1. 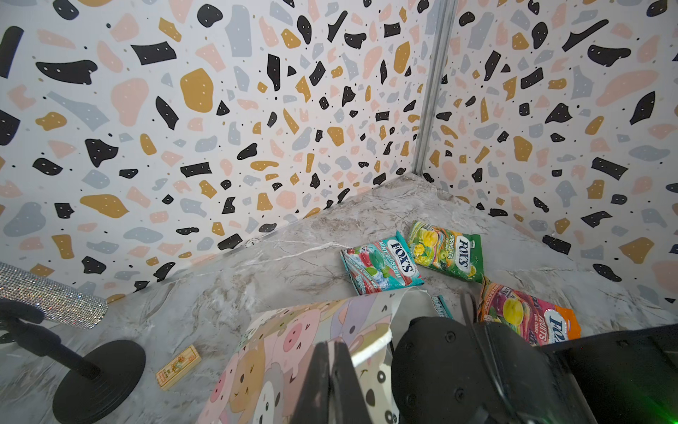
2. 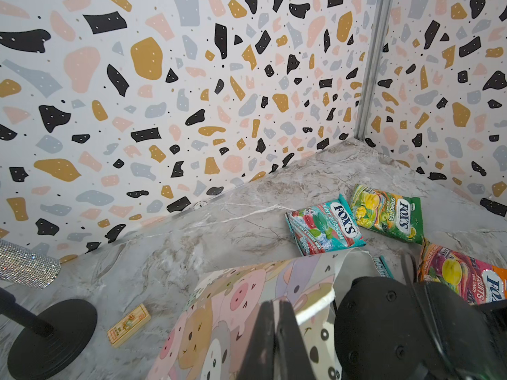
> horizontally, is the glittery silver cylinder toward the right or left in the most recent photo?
left
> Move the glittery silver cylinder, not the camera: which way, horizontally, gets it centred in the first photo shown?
right
